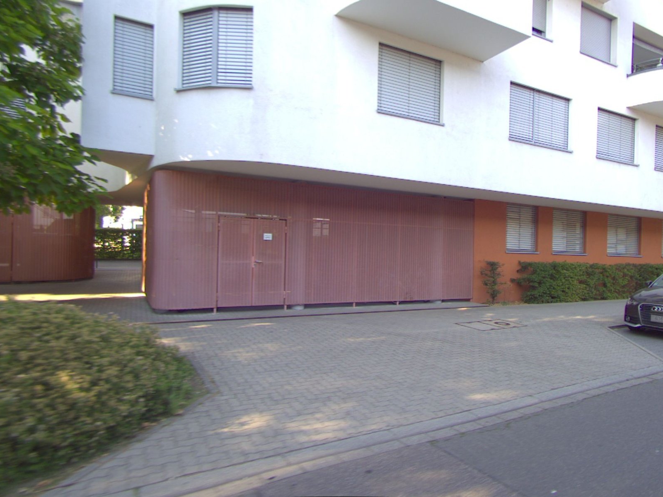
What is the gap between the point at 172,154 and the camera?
27.2 ft

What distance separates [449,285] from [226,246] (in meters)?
6.80

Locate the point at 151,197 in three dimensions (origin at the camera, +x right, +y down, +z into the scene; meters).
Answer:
(-3.87, -1.06, 8.89)

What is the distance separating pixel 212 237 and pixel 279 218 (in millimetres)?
1608

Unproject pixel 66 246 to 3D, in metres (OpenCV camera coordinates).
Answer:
(-8.63, -0.07, 13.54)

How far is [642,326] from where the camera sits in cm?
881

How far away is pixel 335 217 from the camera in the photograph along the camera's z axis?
34.5 feet

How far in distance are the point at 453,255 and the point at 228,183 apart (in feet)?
22.6

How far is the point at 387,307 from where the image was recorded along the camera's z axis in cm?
1057

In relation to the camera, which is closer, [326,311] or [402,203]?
[326,311]

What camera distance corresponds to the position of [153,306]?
8.82 m

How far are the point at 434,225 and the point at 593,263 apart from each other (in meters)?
6.64

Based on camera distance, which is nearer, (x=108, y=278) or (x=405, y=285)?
(x=405, y=285)

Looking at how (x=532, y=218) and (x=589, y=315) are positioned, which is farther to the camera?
(x=532, y=218)

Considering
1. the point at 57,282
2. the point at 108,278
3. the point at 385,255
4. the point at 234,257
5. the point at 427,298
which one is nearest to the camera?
the point at 234,257

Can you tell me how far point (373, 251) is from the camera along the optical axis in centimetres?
1098

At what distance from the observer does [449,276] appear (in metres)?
12.2

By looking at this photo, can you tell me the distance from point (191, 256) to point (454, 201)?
770 centimetres

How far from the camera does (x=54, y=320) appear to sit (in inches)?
159

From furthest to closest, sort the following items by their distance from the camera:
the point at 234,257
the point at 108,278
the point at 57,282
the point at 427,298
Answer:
the point at 108,278 > the point at 57,282 > the point at 427,298 > the point at 234,257

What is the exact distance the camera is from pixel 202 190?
9.05 meters

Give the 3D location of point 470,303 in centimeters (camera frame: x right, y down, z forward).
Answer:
(408, 156, 1182)

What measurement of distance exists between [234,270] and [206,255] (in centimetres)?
70
